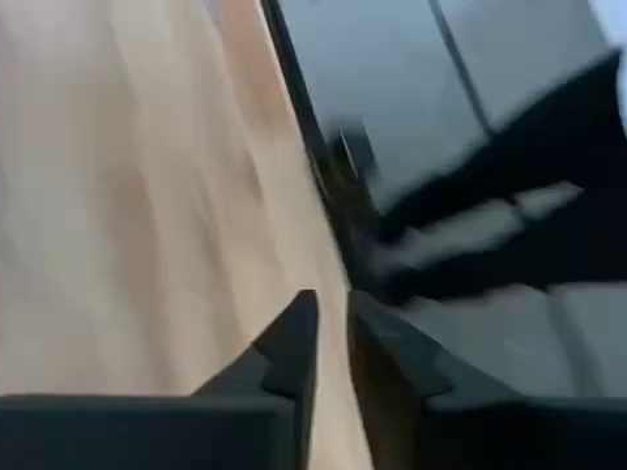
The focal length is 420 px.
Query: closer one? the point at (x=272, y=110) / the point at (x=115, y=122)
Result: point at (x=115, y=122)
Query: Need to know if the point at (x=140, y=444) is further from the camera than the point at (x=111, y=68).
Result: Nope.
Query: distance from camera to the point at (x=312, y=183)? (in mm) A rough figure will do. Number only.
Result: 363
